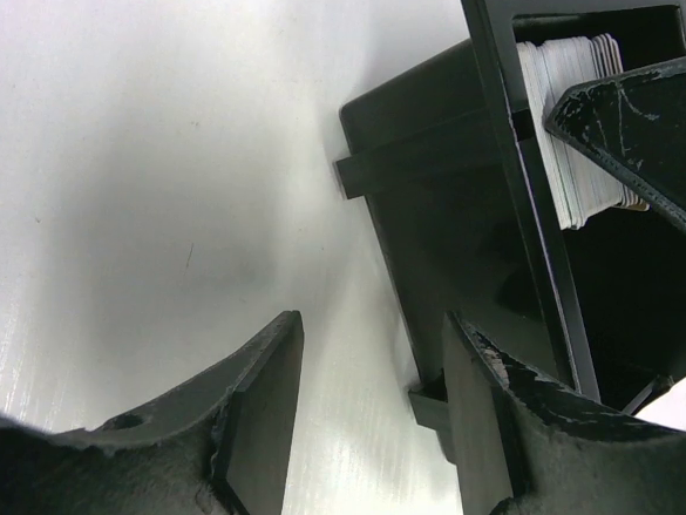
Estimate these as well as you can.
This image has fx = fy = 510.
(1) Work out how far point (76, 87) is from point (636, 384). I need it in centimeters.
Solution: About 23.7 cm
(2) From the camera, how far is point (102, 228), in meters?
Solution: About 0.139 m
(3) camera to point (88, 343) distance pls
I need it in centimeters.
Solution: About 13.6 cm
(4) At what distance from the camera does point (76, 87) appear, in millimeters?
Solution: About 138 mm
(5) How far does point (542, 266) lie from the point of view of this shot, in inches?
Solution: About 4.7 in
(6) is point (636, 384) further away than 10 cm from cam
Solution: Yep
